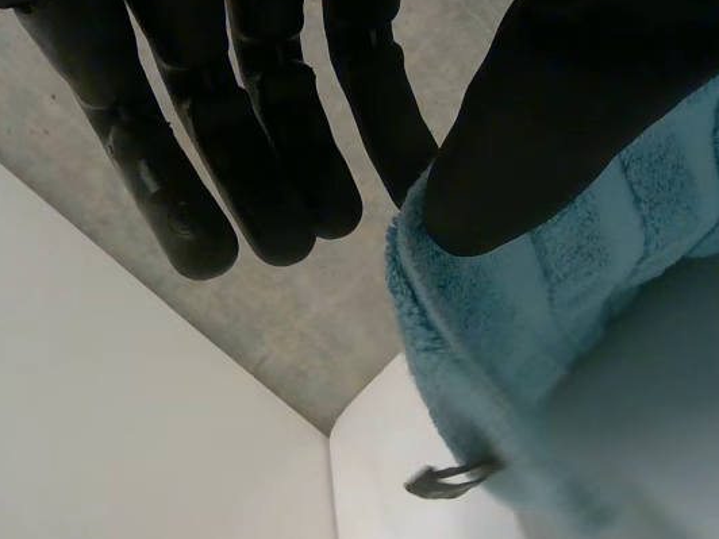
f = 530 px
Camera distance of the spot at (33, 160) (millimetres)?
657mm
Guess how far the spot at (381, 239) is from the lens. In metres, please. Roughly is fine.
0.73m
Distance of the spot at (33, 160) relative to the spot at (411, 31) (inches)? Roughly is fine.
20in
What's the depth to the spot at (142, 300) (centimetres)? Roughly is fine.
68cm
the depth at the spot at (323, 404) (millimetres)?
766mm
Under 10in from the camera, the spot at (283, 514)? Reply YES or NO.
NO
